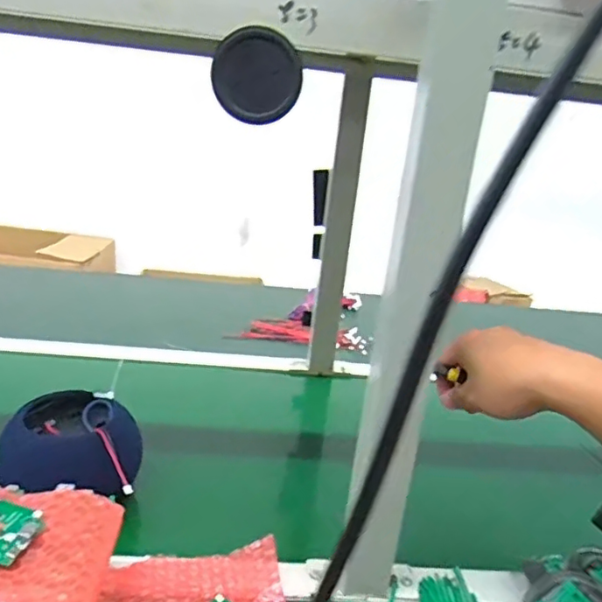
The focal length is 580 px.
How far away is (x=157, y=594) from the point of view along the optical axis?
48.3 centimetres

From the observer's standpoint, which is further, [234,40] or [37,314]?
[37,314]

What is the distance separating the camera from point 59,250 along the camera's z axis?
2048mm

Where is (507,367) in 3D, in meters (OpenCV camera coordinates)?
(0.157, 0.050, 0.442)

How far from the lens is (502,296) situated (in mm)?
2332

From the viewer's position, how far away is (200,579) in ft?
1.66

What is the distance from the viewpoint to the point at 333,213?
2.820 feet

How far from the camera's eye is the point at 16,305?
3.769 feet

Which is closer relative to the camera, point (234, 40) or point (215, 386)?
point (234, 40)

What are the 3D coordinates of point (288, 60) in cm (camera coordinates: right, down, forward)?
(-0.9, -16.3, 39.5)

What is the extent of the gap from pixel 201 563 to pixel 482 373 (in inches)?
11.87

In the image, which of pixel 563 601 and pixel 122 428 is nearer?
pixel 563 601

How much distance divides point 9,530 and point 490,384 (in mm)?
369

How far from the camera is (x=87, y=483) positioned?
0.56 meters

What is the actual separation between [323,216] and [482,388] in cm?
47.7

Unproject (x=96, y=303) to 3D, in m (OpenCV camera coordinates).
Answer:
(-0.434, 0.005, 1.234)

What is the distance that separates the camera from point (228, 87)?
0.40m

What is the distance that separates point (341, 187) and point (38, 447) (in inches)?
20.39

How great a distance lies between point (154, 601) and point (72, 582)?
11.3 centimetres

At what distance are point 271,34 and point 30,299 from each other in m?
0.96

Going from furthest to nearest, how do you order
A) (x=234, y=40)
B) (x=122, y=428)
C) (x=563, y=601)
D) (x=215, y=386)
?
(x=215, y=386)
(x=122, y=428)
(x=563, y=601)
(x=234, y=40)

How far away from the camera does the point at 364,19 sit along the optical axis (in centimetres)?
46.1

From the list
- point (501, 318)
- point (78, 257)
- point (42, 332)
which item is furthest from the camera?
point (78, 257)
